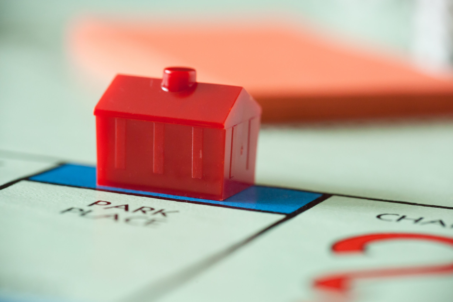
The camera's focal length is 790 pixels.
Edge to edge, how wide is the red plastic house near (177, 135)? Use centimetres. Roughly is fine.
2

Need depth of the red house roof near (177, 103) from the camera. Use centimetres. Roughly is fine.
12

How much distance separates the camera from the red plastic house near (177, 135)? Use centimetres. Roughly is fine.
12

